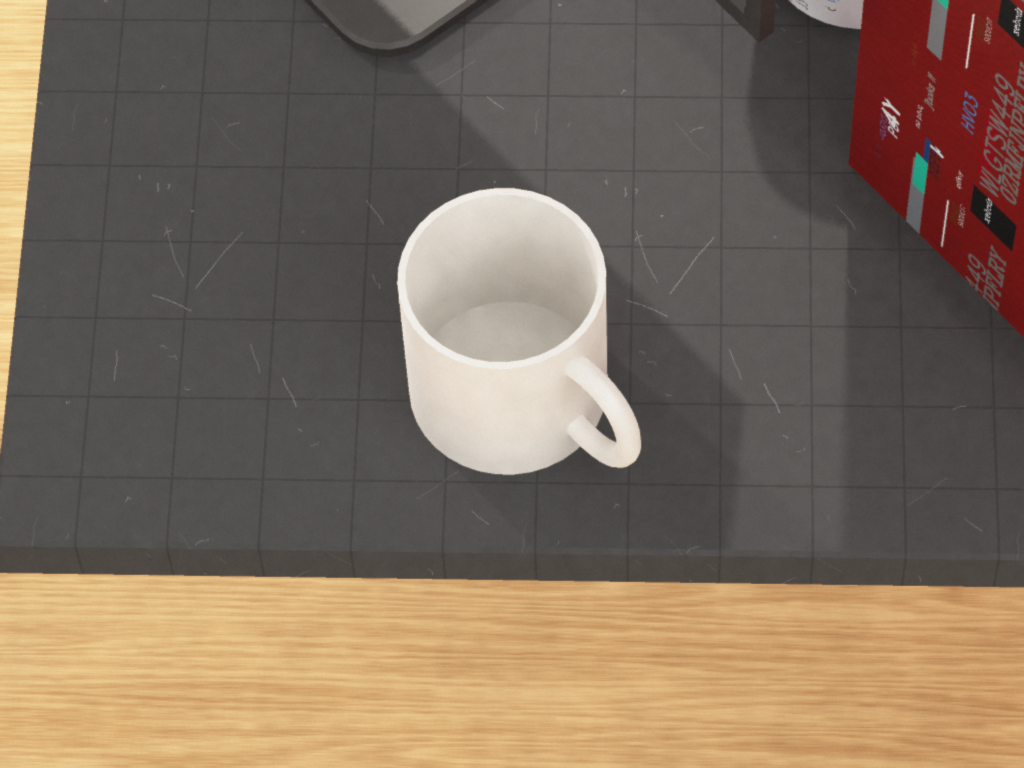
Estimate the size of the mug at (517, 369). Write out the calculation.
True size ≈ 12.2 cm
Endpoints: (492, 189), (532, 471)
Size in pixels = √((532 − 492)² + (471 − 189)²) = 285 px
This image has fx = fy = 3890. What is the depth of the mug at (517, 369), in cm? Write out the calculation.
Distance = focal length × true size ÷ size in pixels = 3890 × 12.2 ÷ 285 = 166.5 cm
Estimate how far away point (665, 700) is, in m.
2.25
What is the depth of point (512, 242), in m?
1.61
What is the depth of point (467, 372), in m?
1.55
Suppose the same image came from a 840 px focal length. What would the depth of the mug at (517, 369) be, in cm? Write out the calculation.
Distance = focal length × true size ÷ size in pixels = 840 × 12.2 ÷ 285 = 36.0 cm
